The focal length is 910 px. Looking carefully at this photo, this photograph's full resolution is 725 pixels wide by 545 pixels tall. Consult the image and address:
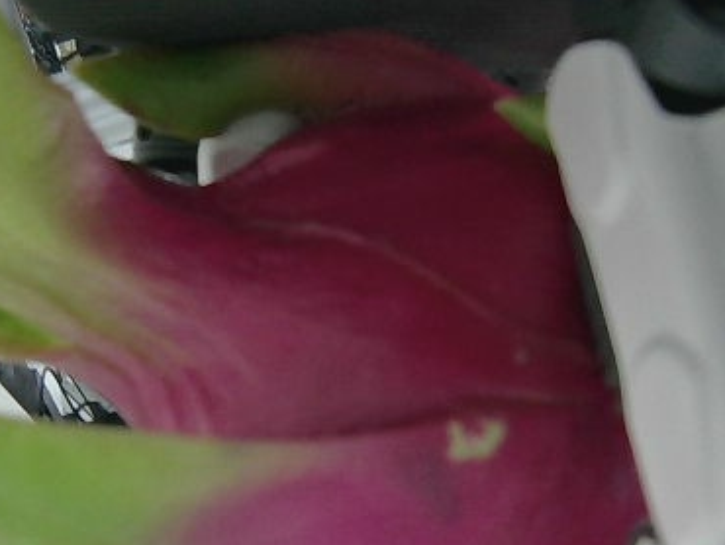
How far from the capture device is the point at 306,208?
0.311ft

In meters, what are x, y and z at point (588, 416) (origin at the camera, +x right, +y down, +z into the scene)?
(0.023, 0.015, 0.093)

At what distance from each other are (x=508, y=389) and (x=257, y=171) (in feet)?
0.11

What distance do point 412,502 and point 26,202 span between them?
49 mm

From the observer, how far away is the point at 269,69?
9.8cm

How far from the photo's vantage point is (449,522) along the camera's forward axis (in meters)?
0.09

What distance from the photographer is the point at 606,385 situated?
92 mm

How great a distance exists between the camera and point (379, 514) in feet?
0.30

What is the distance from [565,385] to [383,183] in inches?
1.08

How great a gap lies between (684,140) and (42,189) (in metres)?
0.06

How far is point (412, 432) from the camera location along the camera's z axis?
0.297 feet

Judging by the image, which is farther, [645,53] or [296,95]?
[296,95]

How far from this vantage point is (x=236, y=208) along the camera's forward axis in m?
0.10

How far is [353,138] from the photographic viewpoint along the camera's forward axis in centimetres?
9.6

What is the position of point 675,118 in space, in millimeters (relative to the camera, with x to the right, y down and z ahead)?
(26, -13, 78)

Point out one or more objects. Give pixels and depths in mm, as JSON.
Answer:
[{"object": "fruit", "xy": [308, 412], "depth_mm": 92}]

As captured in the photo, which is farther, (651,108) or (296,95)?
(296,95)
